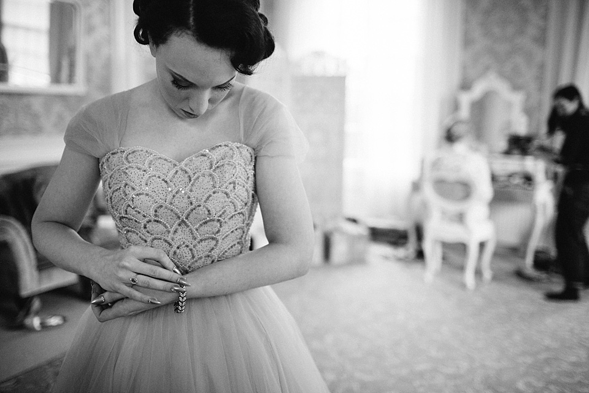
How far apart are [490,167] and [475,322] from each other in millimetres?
1905

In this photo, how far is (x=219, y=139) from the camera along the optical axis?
1.02m

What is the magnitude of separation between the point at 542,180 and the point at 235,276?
13.1ft

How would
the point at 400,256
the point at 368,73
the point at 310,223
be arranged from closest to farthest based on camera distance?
1. the point at 310,223
2. the point at 400,256
3. the point at 368,73

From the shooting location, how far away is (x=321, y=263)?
14.7 feet

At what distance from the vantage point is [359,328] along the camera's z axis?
306 centimetres

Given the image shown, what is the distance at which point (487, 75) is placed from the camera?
5105 mm

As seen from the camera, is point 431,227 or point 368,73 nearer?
point 431,227

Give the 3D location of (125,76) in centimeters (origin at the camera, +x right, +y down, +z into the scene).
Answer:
(-159, -113, 448)

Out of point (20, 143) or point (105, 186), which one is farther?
point (20, 143)

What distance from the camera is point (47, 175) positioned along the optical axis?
3.45m

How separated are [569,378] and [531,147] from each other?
264 centimetres

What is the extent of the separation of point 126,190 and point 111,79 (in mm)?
3810

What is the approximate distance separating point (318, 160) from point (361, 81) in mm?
1536

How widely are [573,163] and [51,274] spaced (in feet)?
12.4

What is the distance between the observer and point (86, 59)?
4195 millimetres

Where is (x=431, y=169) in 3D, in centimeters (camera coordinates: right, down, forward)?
(112, -22, 388)

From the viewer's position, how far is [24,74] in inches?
148

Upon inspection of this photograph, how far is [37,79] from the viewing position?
3.85 meters

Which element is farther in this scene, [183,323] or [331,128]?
[331,128]

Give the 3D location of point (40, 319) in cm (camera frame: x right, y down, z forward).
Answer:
(-163, 79, 305)

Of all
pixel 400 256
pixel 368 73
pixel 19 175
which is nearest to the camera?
pixel 19 175

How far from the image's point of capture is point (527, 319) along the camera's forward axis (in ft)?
10.6
